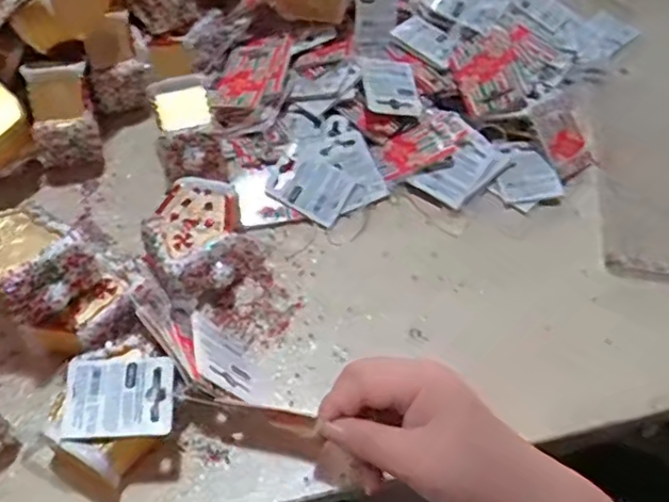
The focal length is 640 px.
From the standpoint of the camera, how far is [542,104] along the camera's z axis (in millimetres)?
519

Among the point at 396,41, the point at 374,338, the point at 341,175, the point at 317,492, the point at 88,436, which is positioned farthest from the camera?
the point at 396,41

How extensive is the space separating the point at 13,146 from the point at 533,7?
1.445 ft

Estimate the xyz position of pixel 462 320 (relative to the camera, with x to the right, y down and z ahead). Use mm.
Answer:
(85, 46, 443)

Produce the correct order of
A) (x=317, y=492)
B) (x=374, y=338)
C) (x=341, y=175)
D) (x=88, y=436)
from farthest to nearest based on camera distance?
(x=341, y=175) → (x=374, y=338) → (x=317, y=492) → (x=88, y=436)

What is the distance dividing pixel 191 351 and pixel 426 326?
160 millimetres

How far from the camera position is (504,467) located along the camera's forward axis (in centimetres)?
34.0

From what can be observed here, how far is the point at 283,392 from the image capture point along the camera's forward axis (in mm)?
406

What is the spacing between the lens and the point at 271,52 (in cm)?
50.6

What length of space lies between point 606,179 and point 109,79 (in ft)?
1.31

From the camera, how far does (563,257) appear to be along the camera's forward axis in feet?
1.56

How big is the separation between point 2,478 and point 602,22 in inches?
23.52

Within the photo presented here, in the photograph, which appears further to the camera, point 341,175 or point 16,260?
point 341,175

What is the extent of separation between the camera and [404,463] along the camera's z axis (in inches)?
13.08

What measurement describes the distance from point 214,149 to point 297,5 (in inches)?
5.66

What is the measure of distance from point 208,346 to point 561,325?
236 millimetres

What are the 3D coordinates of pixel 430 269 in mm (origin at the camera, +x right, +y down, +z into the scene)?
(67, 13, 467)

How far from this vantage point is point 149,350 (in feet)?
1.21

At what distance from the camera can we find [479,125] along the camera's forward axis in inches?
20.40

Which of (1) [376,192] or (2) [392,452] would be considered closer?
(2) [392,452]

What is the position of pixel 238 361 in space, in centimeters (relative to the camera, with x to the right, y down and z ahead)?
(-6.1, 6.9, 39.4)

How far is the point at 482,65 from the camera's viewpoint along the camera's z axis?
519mm

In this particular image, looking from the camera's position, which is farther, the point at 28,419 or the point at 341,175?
the point at 341,175
